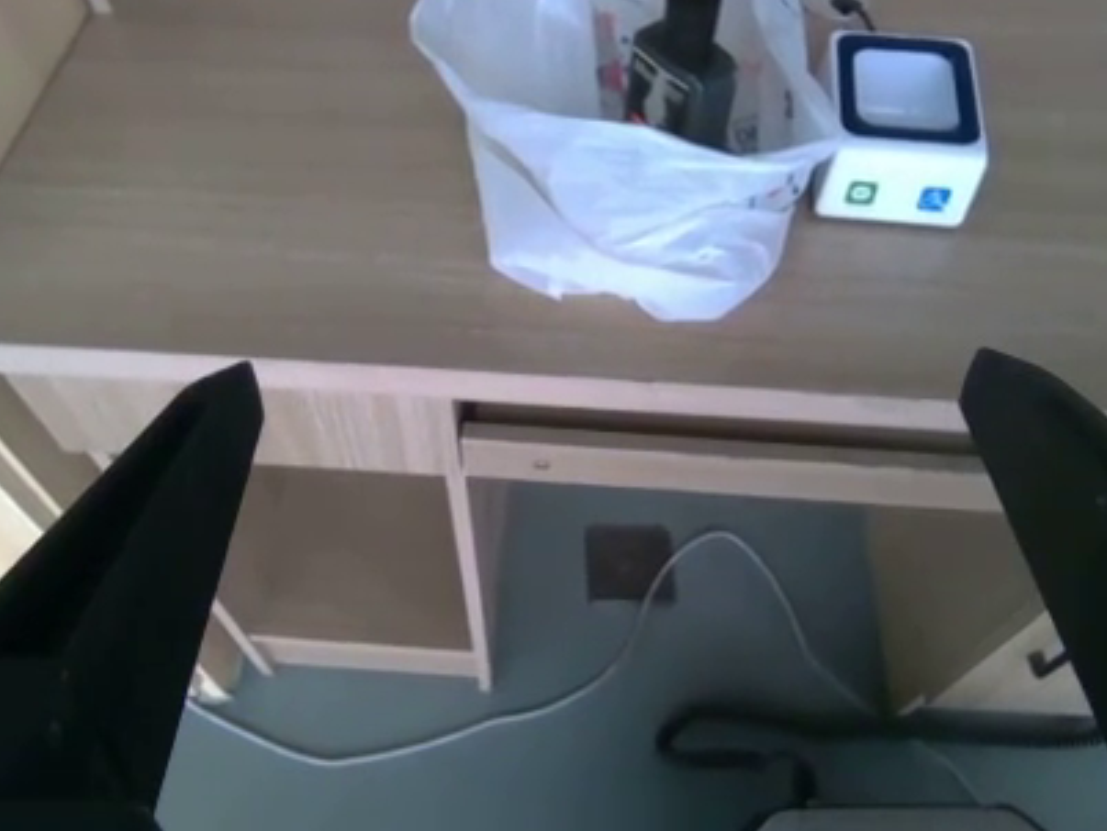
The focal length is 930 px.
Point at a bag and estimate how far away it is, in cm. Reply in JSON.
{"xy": [637, 216], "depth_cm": 48.0}
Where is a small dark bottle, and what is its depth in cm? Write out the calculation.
Location: (678, 70)
Endpoints: (634, 50), (737, 68)
Size in pixels = √((737 − 634)² + (68 − 50)²) = 105 px
Physical size ≈ 5.9 cm
Depth = focal length × physical size / size in pixels = 930 × 5.9 / 105 = 52.3 cm
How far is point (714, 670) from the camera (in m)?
1.11
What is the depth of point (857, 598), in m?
1.16
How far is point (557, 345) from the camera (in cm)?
52.0
